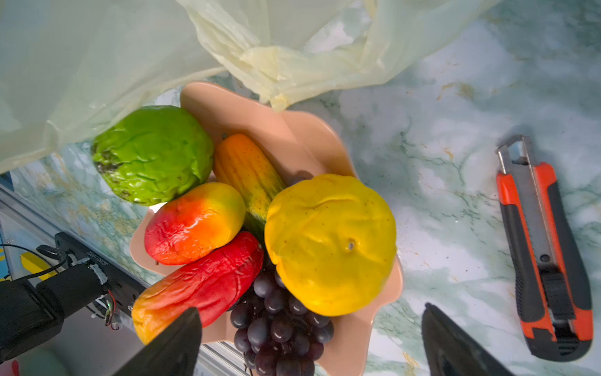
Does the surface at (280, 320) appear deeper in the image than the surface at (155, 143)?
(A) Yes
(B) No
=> A
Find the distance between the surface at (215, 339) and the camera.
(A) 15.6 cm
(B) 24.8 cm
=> B
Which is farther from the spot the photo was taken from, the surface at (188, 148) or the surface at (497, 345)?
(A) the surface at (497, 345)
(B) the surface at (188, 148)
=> A
